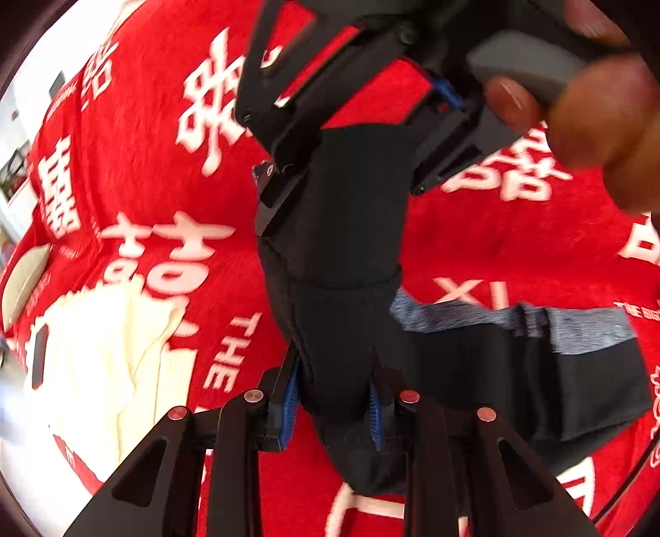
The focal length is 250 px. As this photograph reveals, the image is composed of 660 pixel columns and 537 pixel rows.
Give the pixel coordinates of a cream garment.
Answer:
(107,351)

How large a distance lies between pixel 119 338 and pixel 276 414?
0.394m

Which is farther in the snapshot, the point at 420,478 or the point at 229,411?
the point at 229,411

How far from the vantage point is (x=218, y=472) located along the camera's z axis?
4.4 cm

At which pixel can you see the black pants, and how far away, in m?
[351, 313], 0.070 m

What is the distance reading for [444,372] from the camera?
21.5 centimetres

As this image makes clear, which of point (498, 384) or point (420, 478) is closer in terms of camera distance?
point (420, 478)

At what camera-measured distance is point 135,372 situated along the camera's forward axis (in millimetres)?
255

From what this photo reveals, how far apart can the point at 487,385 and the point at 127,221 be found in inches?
25.86

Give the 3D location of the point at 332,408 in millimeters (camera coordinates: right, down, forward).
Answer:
(1, 53, 96)

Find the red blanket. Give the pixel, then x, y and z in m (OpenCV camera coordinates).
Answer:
(136, 174), at (-0.348, -0.190, 0.329)

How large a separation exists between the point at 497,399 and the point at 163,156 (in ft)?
1.763

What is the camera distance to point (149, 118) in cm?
26.5

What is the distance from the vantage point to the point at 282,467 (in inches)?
7.81

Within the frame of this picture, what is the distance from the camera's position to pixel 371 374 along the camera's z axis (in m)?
0.092

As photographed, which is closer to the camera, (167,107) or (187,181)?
(167,107)

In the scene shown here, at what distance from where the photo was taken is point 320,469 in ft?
0.652

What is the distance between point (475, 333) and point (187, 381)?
0.325 m

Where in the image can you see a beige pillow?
(24, 276)

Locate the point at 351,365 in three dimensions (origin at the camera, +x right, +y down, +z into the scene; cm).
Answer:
(0.7, 2.8, 8.1)

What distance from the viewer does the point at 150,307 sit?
1.093 ft
